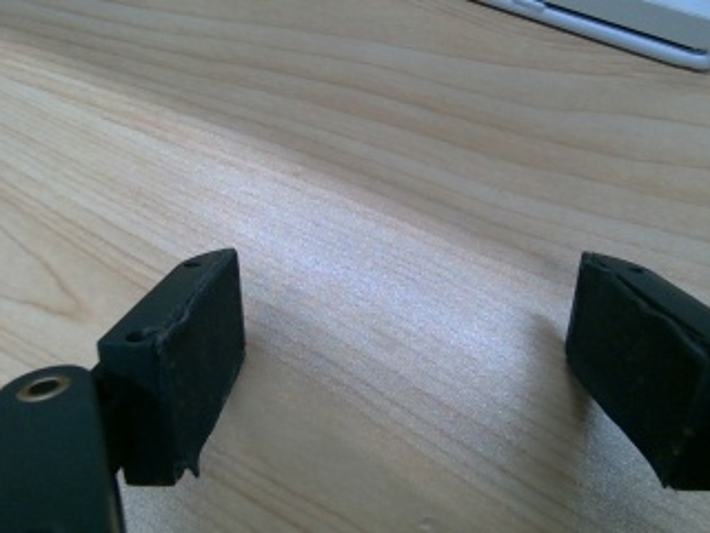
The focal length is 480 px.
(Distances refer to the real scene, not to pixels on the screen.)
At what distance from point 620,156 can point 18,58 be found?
0.592 feet

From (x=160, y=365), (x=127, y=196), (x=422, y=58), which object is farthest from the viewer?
(x=422, y=58)

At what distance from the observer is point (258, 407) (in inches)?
3.91

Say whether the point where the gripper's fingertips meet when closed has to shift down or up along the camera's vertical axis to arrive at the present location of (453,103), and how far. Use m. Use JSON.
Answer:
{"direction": "up", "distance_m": 0.054}

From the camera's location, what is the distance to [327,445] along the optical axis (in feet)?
0.313

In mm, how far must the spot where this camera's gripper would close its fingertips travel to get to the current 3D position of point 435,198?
28

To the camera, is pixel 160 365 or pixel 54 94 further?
pixel 54 94

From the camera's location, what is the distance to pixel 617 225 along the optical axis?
118 millimetres

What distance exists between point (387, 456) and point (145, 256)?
0.072 metres

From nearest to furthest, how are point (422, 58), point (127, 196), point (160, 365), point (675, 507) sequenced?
point (160, 365) → point (675, 507) → point (127, 196) → point (422, 58)

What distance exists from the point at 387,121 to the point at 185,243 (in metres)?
0.064

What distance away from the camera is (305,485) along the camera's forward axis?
9.2cm

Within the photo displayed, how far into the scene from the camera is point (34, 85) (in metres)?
0.145

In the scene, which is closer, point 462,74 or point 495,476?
point 495,476

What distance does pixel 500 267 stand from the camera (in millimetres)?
113

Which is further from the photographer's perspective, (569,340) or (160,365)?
(569,340)

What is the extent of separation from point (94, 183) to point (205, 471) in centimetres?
8.0

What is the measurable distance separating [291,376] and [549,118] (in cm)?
10.0

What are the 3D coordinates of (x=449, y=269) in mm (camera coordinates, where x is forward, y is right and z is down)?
(113, 22, 1)

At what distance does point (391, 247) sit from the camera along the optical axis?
0.116 metres

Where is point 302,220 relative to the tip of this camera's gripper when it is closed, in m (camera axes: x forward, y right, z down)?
(0.008, -0.025, -0.018)

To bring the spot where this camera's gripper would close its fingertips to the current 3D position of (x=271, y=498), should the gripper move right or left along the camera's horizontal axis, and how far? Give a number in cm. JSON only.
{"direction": "left", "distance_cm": 2.7}

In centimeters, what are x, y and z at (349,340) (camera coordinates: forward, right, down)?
(10.5, -0.1, 1.6)

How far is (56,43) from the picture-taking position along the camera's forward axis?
0.154 m

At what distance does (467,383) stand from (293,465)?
0.039 metres

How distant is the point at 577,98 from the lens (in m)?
0.139

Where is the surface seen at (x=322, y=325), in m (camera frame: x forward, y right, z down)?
(0.107, -0.007, 0.013)
